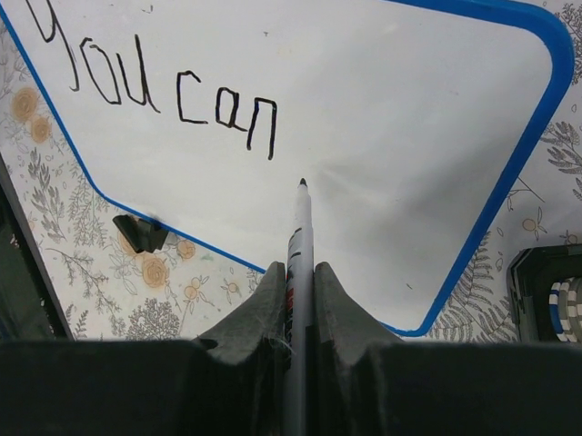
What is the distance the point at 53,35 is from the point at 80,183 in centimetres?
20.3

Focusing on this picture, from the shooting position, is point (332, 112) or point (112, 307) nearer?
point (332, 112)

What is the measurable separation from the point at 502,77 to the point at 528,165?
172mm

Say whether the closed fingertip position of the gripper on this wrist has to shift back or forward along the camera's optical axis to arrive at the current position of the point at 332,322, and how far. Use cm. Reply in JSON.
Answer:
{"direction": "back", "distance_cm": 6.2}

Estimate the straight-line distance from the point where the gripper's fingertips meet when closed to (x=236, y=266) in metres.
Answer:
0.197

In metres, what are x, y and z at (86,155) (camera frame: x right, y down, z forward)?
(-0.160, -0.049, 0.313)

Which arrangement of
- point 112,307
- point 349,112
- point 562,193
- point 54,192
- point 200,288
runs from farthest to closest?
1. point 54,192
2. point 112,307
3. point 200,288
4. point 562,193
5. point 349,112

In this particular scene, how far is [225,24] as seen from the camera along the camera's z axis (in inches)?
6.78

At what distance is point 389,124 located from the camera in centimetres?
16.4

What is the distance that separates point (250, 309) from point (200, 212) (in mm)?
203

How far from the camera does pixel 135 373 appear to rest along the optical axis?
0.032m

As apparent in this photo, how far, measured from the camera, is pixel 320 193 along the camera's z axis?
21.4cm

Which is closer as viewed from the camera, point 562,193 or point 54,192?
point 562,193

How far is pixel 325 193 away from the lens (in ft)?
0.694

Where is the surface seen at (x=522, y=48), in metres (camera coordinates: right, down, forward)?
(0.071, -0.052, 0.118)

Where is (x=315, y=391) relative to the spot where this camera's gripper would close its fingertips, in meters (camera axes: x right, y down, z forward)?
(0.002, 0.019, -0.061)

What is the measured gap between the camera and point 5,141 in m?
0.448

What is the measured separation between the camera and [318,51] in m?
0.158

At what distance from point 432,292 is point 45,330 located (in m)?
0.384

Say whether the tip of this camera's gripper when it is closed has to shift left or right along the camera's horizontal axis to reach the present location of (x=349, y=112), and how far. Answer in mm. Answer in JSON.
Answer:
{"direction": "right", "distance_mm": 22}

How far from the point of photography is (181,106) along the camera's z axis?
224 millimetres

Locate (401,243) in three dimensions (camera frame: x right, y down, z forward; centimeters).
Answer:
(5.9, 1.4, 20.7)

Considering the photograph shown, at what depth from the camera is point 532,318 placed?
0.216m

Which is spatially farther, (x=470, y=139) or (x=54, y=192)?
(x=54, y=192)

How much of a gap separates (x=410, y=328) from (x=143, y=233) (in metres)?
0.247

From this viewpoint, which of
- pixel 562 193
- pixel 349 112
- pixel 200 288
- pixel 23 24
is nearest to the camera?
pixel 349 112

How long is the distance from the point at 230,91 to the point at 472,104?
0.114 metres
